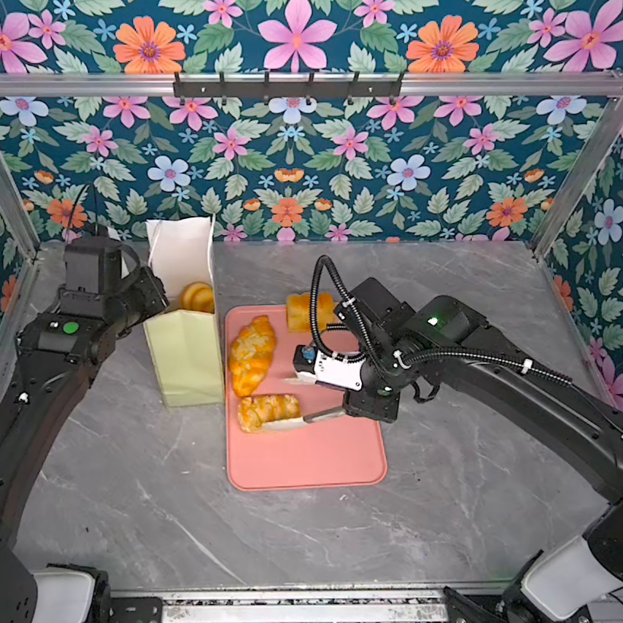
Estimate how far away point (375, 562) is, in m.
0.818
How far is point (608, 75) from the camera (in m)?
0.942
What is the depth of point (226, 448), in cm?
92.0
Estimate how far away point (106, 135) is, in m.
1.048
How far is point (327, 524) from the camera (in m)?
0.853
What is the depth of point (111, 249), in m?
0.608
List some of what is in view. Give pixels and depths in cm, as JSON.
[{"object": "black hook rail", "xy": [222, 88], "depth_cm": 93.4}]
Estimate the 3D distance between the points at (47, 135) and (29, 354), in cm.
65.8
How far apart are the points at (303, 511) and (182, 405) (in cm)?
28.0
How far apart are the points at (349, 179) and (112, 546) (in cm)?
82.3
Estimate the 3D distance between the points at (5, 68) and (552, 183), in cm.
110.1
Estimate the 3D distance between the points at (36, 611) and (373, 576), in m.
0.488
